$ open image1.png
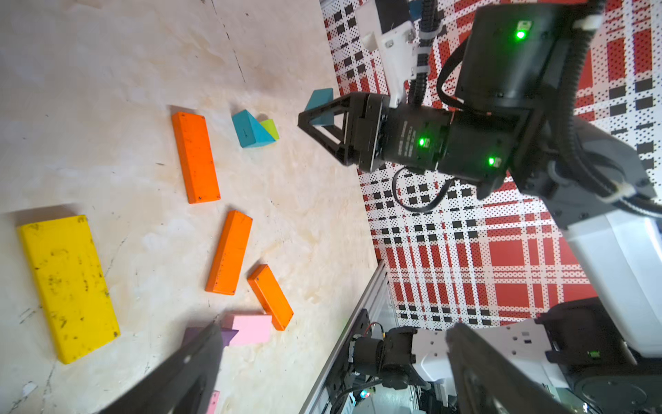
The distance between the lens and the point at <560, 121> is 15.7 cm.
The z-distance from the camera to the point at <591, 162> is 16.4 cm.
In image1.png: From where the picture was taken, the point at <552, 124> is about 16.2 cm away.
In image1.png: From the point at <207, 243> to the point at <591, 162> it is 34.1 cm.
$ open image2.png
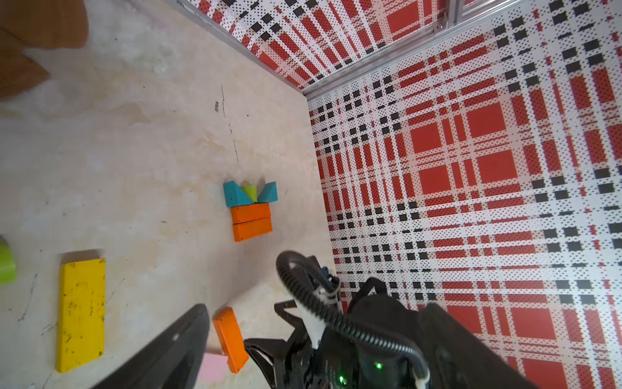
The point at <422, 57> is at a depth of 61.9 cm.
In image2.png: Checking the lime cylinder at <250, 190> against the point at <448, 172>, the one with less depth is the lime cylinder at <250, 190>.
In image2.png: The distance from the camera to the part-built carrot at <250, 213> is 41.2 cm.
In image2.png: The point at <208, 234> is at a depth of 34.7 cm.
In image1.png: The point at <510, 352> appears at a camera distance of 31.9 cm.
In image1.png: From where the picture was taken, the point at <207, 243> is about 25.6 cm away.
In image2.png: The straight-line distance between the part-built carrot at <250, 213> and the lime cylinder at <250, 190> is 4.2 cm.
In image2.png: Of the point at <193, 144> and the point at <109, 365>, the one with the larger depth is the point at <193, 144>.
